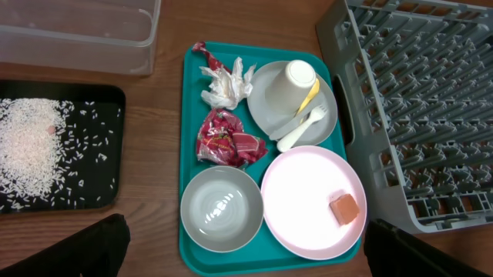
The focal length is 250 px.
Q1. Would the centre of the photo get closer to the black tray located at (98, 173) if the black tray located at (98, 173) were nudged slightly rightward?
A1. yes

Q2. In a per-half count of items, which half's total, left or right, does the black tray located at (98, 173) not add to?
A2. right

